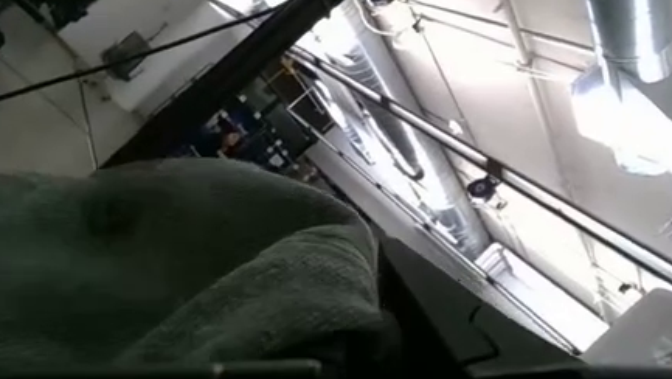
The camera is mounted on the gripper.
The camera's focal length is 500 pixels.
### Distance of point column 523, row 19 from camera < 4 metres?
Yes.

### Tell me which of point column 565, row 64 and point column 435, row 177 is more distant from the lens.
point column 435, row 177

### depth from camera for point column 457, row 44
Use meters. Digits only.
3.96

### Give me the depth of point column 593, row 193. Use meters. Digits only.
4.12

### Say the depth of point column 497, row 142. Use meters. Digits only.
4.68

